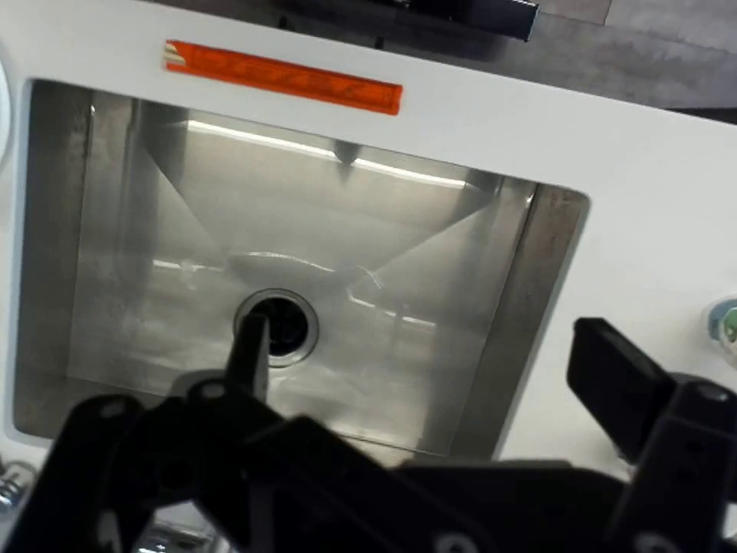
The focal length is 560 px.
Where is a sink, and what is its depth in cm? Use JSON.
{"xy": [292, 207], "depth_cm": 71.2}
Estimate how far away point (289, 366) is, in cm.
78.9
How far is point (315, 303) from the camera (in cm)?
75.8
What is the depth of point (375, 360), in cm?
77.5
